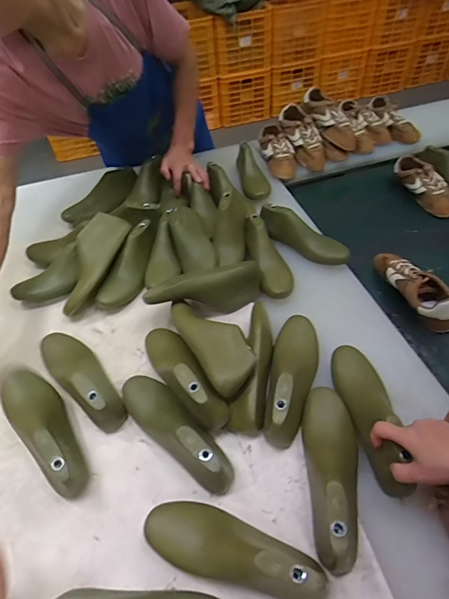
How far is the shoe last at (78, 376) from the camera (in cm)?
63.9
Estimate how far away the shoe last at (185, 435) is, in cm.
55.7
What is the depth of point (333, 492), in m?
0.471
